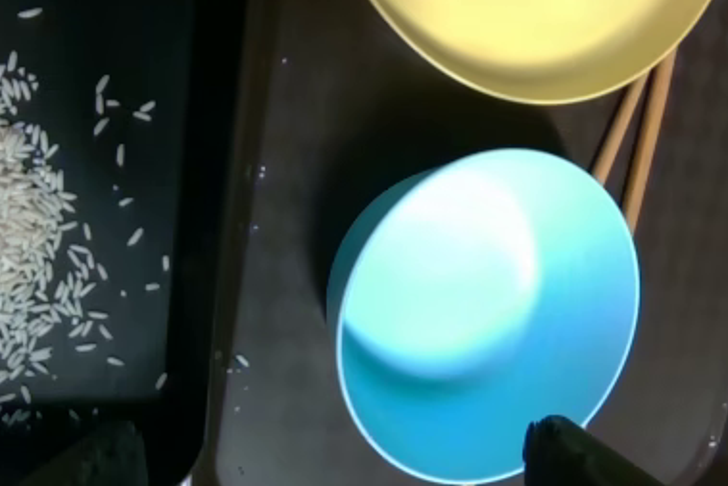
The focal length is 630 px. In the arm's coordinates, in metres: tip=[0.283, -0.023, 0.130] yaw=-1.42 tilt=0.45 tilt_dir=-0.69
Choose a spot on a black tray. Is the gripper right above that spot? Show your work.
Black tray: pixel (145, 25)
Where the gripper would land: (206, 276)
Error right in the image ≈ -0.016 m
Error up in the image ≈ 0.081 m
Image right, in the arm's axes = (cos(yaw), sin(yaw)) = (cos(-1.42), sin(-1.42)) = (0.150, -0.989)
Image up, in the arm's axes = (-sin(yaw), cos(yaw)) = (0.989, 0.150)
Move = error right × image right + error up × image up = -0.016 × (0.150, -0.989) + 0.081 × (0.989, 0.150) = (0.078, 0.028) m
Goal = tip + move = (0.283, -0.023) + (0.078, 0.028) = (0.361, 0.005) m
Length of the move = √(0.078² + 0.028²) = 0.083 m
Lined up (within 0.02 m)? 0.083 ≥ 0.02, so no
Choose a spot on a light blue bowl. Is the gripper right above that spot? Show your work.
Light blue bowl: pixel (483, 289)
Where the gripper would land: (206, 276)
Error right in the image ≈ 0.117 m
Error up in the image ≈ -0.017 m
Image right, in the arm's axes = (cos(yaw), sin(yaw)) = (cos(-1.42), sin(-1.42)) = (0.150, -0.989)
Image up, in the arm's axes = (-sin(yaw), cos(yaw)) = (0.989, 0.150)
Move = error right × image right + error up × image up = 0.117 × (0.150, -0.989) + (-0.017) × (0.989, 0.150) = (0.001, -0.118) m
Goal = tip + move = (0.283, -0.023) + (0.001, -0.118) = (0.284, -0.141) m
Length of the move = √(0.001² + (-0.118)²) = 0.118 m
Lined up (within 0.02 m)? 0.118 ≥ 0.02, so no
